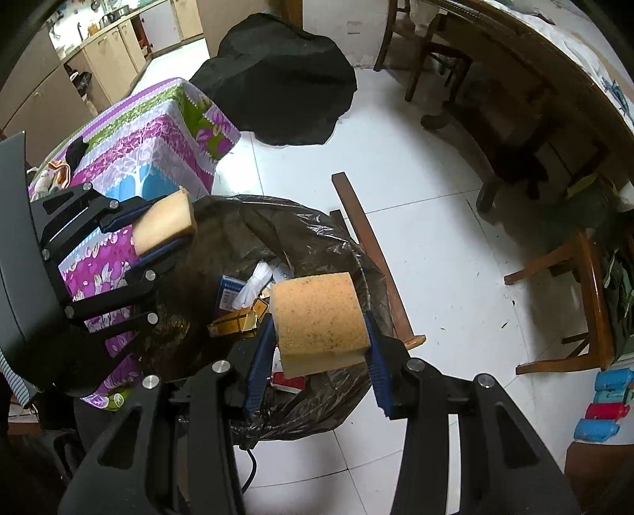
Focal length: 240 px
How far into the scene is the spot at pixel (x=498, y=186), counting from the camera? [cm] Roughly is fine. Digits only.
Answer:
70
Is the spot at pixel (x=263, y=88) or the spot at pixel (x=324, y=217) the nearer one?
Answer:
spot at pixel (x=324, y=217)
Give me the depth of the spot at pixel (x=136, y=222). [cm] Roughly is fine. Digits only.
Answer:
14
